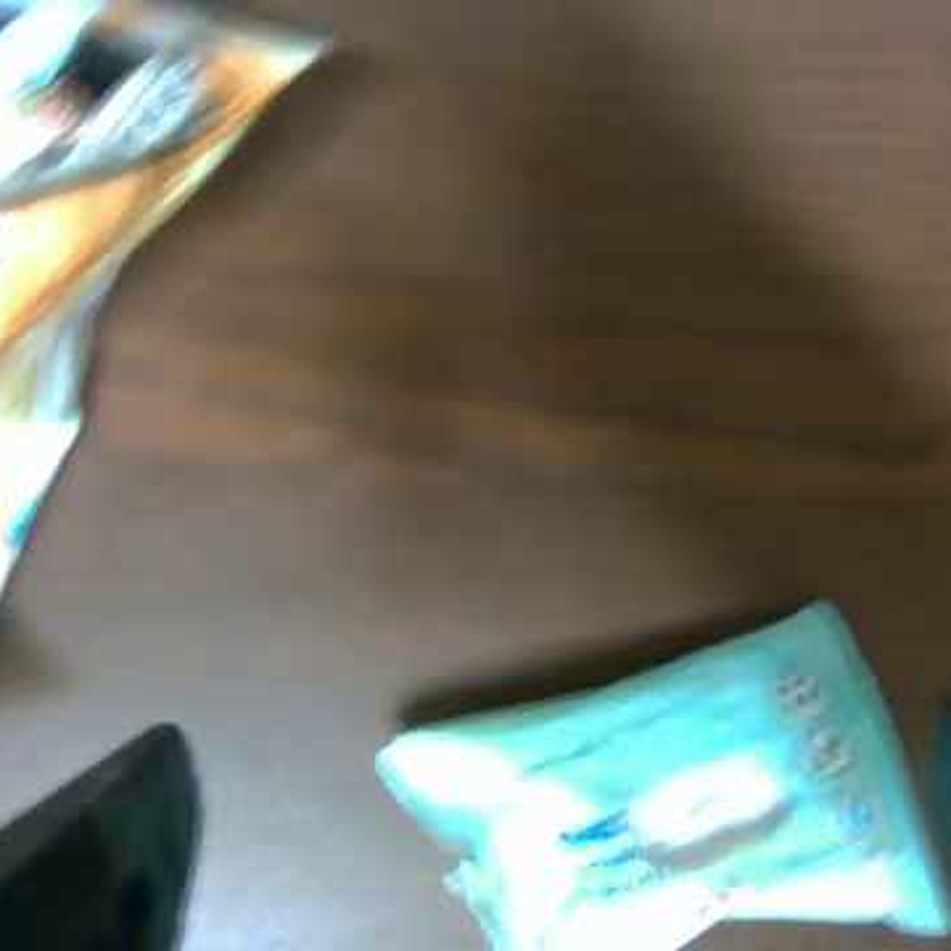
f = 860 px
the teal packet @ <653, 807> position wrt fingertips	right: 3 cm; down: 9 cm; forward: 9 cm
